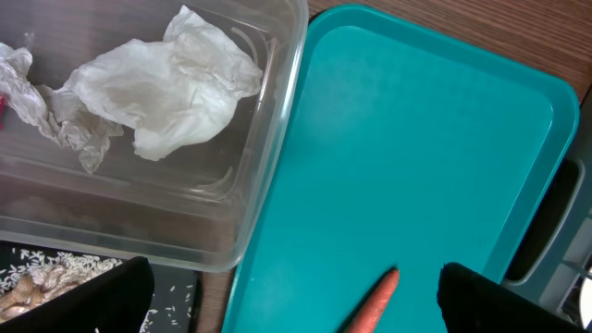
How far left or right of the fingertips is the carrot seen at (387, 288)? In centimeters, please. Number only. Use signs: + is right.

9.9

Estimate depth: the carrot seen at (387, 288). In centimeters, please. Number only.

32.8

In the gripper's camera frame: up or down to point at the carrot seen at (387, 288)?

down

